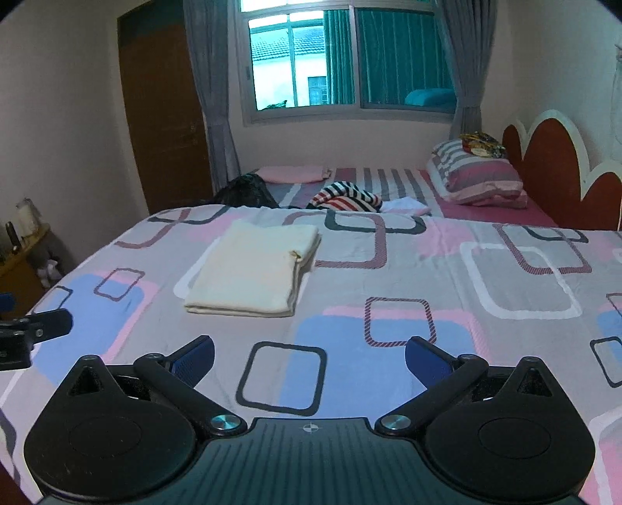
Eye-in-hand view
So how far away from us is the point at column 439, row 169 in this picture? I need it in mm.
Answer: 1615 mm
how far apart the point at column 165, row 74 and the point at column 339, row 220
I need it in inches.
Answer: 86.7 in
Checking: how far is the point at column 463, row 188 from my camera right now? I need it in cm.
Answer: 138.1 cm
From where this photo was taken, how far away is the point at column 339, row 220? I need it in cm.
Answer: 70.5 cm
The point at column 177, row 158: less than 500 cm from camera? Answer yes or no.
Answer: yes
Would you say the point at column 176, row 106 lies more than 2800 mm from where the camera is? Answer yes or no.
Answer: no
